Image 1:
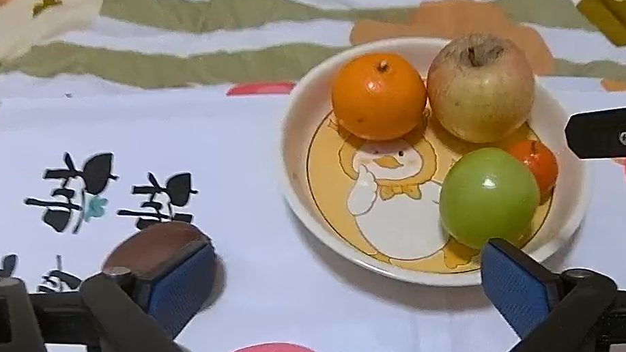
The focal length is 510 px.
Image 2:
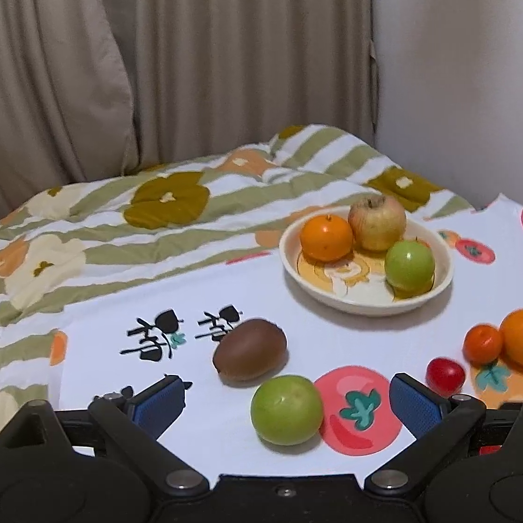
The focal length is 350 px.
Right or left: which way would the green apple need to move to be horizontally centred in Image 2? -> Left
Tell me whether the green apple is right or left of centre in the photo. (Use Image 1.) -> Right
